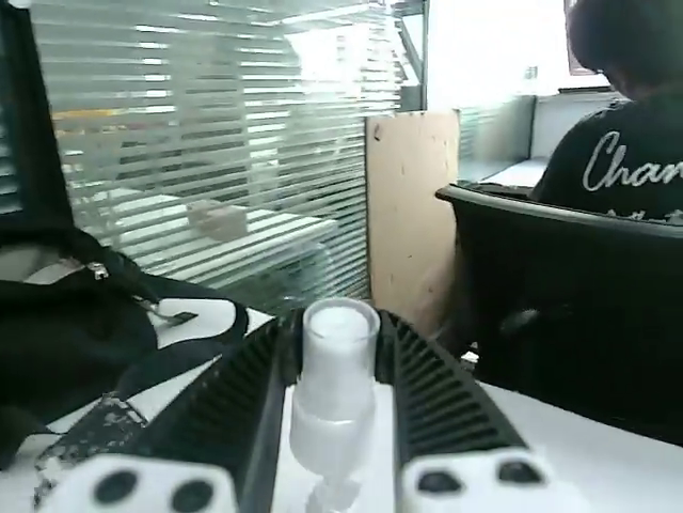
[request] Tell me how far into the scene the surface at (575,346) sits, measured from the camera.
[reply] 572 mm
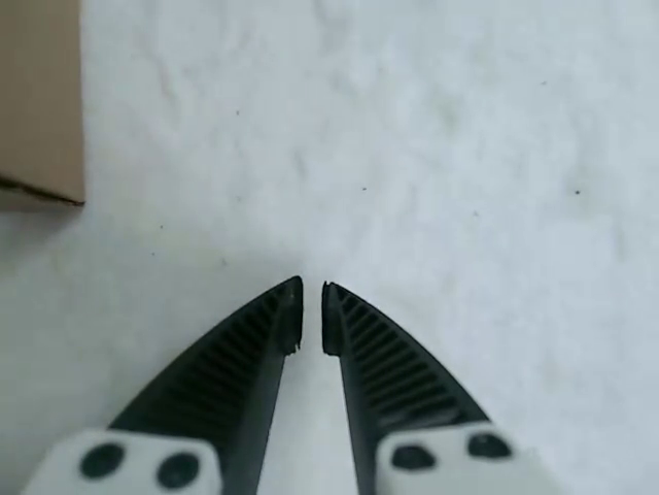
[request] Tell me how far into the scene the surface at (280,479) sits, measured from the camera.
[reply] 166 mm
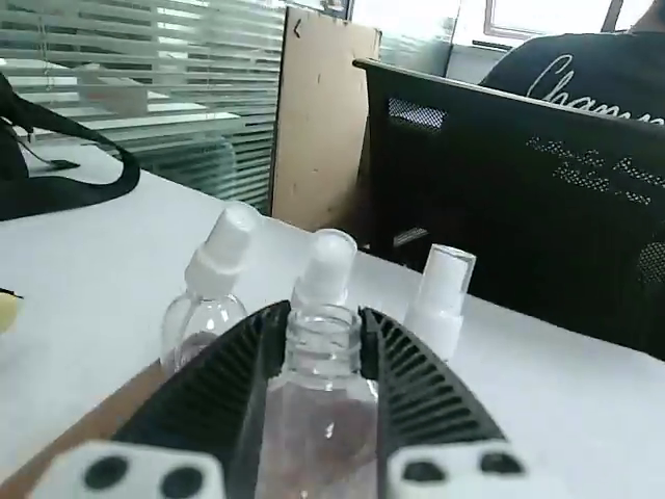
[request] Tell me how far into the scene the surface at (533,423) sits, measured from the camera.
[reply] 312 mm
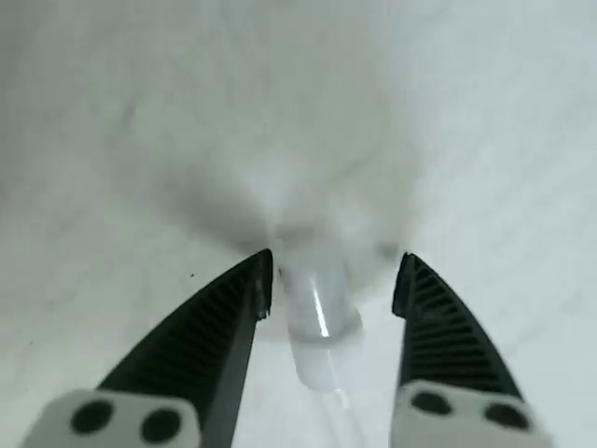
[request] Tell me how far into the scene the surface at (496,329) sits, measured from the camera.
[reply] 161 mm
